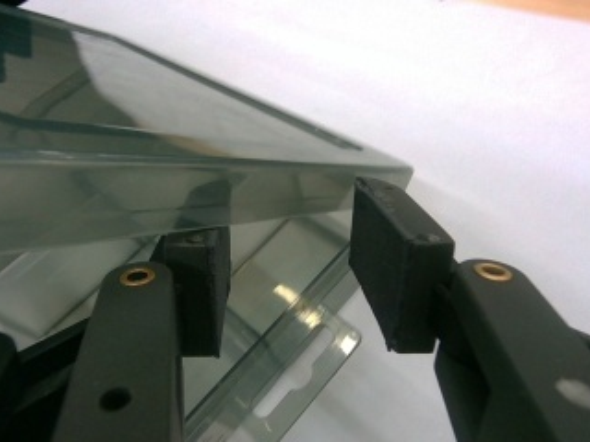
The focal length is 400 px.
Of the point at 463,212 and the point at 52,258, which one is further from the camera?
the point at 463,212

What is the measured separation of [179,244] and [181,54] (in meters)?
0.260

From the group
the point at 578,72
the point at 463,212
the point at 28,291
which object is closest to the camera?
the point at 28,291

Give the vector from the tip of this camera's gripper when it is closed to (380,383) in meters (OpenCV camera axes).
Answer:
(0.030, 0.051, 0.031)

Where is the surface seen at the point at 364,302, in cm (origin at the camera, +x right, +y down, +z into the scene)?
(2.7, 3.3, 16.2)

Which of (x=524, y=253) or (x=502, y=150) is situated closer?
(x=524, y=253)

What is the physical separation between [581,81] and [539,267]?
11.4 centimetres

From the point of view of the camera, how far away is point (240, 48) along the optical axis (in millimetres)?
283

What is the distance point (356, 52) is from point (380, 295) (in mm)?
209

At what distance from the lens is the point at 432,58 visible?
241 mm

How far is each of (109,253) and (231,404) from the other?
4.08 inches

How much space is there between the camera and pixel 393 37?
0.852ft

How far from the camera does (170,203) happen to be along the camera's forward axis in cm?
7.4

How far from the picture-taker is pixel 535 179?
18.2cm

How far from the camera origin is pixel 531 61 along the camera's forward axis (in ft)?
0.742

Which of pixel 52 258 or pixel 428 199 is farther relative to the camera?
pixel 428 199

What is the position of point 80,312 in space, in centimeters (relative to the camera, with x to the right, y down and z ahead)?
(-9.9, 4.2, 17.7)

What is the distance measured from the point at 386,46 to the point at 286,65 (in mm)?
63

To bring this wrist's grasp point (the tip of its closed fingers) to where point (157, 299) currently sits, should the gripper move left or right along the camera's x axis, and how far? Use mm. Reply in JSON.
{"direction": "left", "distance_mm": 23}

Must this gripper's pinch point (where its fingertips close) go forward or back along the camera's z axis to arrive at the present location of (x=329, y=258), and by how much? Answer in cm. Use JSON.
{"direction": "forward", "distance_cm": 6.2}

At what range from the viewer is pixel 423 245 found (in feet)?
0.249

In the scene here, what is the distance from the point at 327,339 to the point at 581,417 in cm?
7.6

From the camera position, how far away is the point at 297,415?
10.9 cm

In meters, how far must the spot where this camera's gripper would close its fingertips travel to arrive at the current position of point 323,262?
0.064

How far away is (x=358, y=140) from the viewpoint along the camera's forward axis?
211 millimetres

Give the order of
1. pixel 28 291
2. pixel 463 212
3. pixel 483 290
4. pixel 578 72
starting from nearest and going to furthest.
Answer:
pixel 483 290
pixel 28 291
pixel 463 212
pixel 578 72

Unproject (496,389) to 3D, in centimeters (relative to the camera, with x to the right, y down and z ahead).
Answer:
(2.8, 2.4, 5.8)
